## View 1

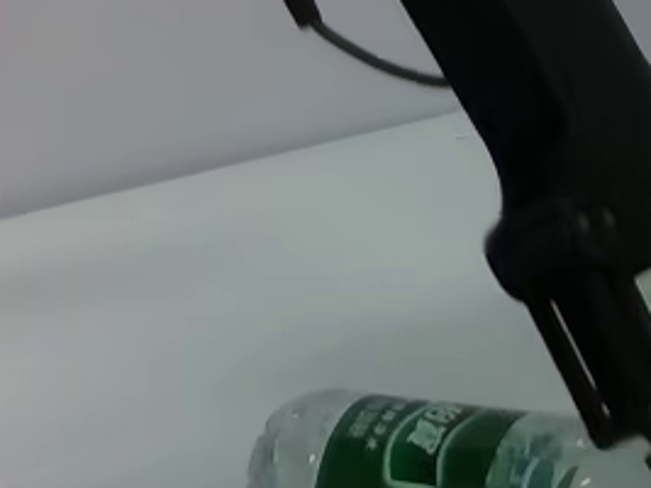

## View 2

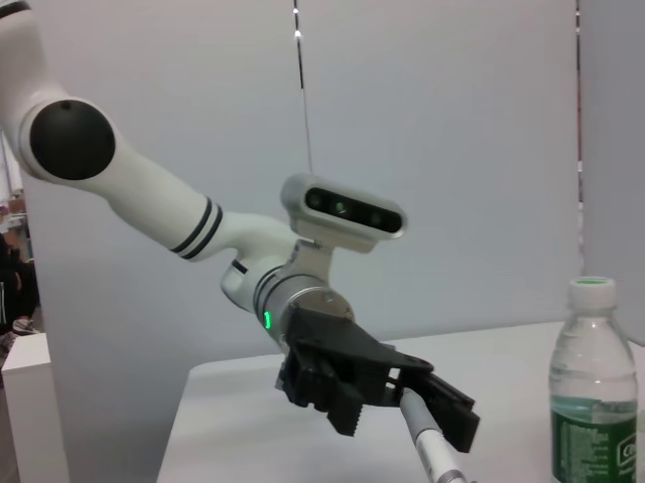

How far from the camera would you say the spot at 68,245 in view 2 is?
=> 85.1 cm.
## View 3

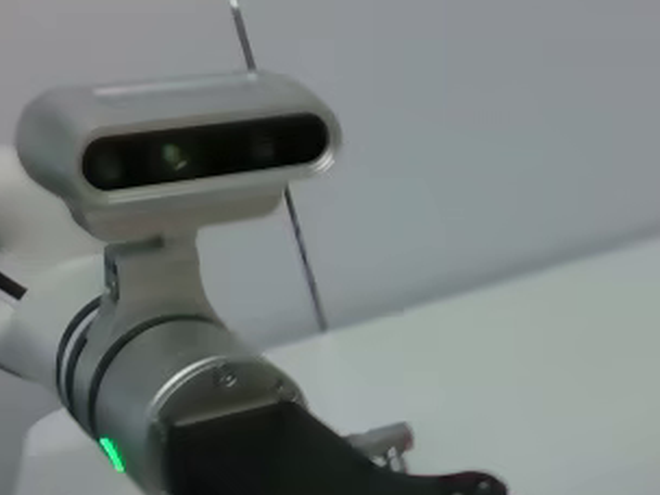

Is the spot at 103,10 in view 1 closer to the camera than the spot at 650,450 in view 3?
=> No.
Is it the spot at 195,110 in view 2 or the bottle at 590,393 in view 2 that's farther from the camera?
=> The spot at 195,110 in view 2.
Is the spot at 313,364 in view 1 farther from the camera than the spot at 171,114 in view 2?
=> No.
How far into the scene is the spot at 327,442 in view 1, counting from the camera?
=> 42.6 cm.
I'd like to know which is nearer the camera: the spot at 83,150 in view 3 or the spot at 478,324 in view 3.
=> The spot at 83,150 in view 3.
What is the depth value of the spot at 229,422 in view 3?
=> 38.3 cm.
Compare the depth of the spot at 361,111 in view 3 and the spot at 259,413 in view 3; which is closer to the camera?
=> The spot at 259,413 in view 3.
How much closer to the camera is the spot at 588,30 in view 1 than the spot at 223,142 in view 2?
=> 52.5 cm.
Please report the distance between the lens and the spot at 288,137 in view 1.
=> 96.4 cm.
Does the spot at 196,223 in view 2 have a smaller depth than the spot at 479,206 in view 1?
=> Yes.
